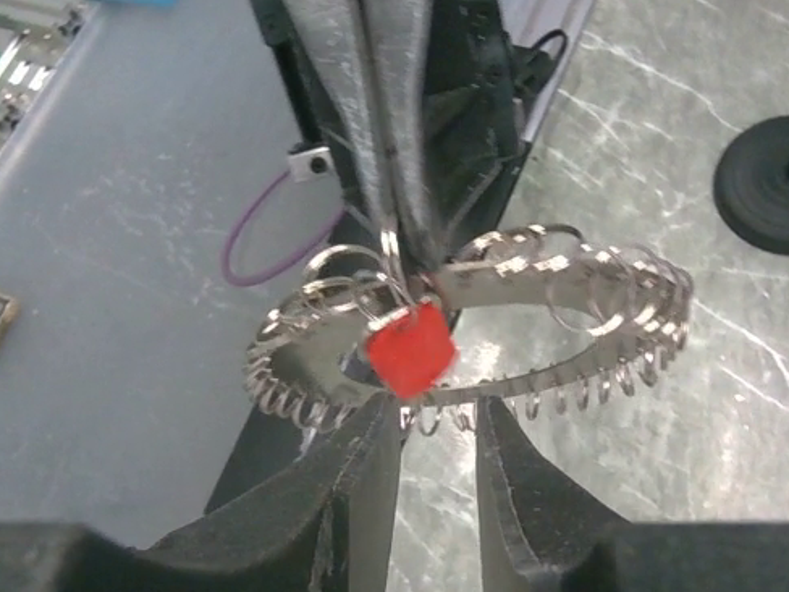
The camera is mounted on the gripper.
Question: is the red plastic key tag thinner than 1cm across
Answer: No.

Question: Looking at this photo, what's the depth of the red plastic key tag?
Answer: 17cm.

